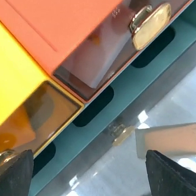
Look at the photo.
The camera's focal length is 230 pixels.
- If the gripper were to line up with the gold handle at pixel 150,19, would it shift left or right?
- Right.
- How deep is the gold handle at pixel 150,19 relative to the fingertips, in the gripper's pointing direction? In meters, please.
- 0.09 m.
